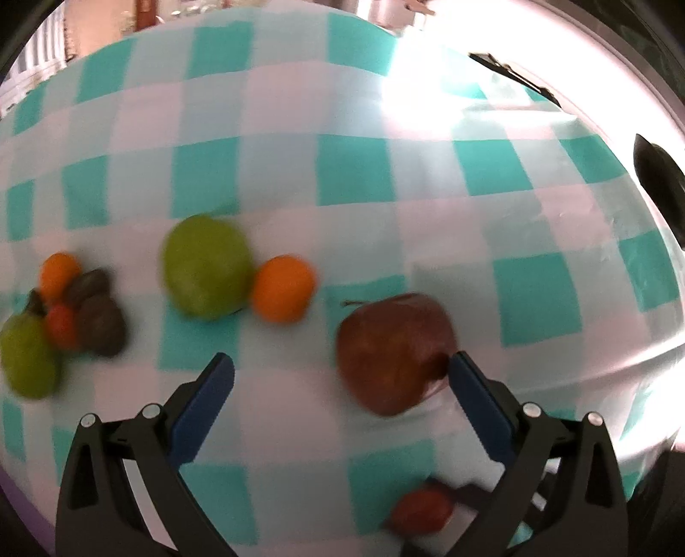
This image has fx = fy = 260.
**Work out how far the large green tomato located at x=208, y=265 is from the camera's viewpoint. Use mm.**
121 mm

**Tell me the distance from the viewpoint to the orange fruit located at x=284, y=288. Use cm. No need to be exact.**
13 cm

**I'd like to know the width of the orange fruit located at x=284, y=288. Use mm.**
32 mm

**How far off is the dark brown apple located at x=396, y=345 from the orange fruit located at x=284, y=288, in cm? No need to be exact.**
6 cm

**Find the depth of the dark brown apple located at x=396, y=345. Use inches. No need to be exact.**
4 in

